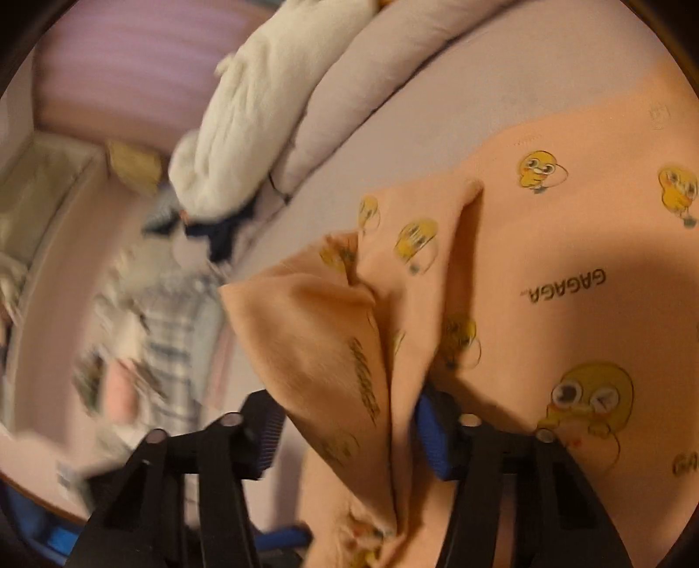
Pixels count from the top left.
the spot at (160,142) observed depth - 84 centimeters.
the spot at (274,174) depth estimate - 41 centimeters.
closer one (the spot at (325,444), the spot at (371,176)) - The spot at (325,444).
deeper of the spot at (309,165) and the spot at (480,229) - The spot at (309,165).
